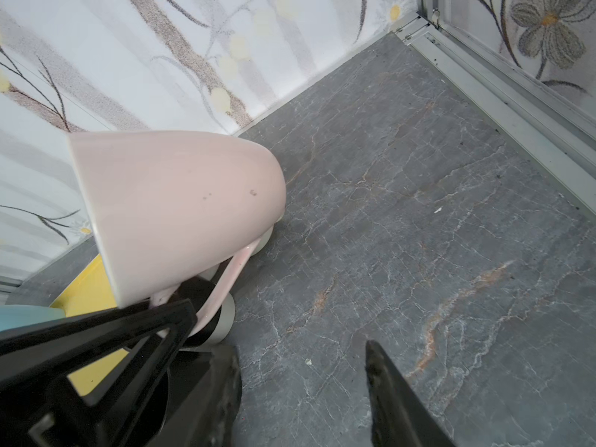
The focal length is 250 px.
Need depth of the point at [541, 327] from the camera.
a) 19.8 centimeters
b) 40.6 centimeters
a

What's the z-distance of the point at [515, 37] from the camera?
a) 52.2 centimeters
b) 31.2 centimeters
b

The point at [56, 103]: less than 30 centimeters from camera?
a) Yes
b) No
b

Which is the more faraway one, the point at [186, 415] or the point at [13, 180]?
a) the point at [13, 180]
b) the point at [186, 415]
a

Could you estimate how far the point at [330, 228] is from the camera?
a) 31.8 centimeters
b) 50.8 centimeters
a

